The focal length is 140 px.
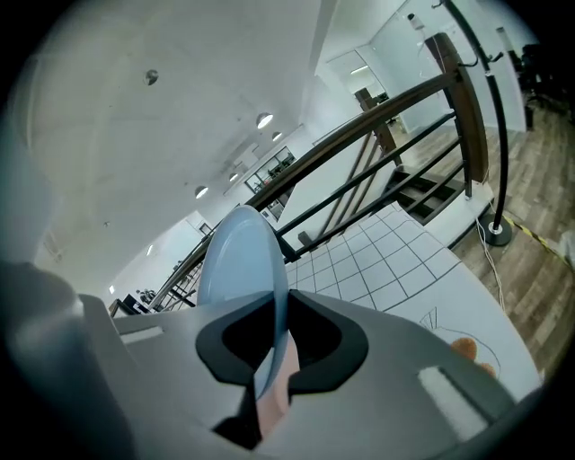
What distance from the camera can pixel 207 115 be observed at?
258.3cm

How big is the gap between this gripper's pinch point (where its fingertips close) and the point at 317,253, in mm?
397

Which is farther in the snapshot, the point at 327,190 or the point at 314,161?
the point at 327,190

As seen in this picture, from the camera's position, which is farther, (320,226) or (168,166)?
(168,166)

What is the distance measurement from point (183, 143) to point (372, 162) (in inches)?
171.54

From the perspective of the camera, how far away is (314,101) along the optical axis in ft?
9.438

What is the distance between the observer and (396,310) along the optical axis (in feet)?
0.634

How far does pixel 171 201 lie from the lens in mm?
3925

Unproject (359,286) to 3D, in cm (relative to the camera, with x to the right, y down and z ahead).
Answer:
(17.2, 15.0, 28.8)

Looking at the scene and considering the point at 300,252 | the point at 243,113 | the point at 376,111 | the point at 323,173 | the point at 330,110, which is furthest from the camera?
the point at 243,113

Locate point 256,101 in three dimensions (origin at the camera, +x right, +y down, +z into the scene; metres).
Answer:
(-1.024, -3.903, 3.390)

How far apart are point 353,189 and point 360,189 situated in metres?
0.121

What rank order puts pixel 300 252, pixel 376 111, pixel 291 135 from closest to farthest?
pixel 376 111, pixel 300 252, pixel 291 135

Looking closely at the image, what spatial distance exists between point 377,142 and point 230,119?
13.438 ft

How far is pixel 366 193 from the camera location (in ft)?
6.449

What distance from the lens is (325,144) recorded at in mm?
500

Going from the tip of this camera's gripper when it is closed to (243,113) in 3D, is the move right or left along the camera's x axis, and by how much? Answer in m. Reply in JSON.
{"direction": "left", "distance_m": 1.450}

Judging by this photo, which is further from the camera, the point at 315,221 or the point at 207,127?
the point at 207,127

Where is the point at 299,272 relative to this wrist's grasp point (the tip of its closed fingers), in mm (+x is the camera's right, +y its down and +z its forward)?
(47, 123, 365)

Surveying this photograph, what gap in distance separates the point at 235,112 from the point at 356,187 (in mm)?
4050

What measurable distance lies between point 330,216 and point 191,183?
17.218 feet

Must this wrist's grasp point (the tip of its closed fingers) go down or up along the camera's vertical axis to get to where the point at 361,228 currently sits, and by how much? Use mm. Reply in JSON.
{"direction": "up", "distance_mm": 38}

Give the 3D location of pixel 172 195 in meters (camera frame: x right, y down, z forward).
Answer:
(-4.102, -1.018, 3.893)

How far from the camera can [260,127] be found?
3187 millimetres

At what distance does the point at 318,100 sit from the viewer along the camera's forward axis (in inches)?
106.18

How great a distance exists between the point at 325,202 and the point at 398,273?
1.501ft

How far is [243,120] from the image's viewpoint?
3.858 m
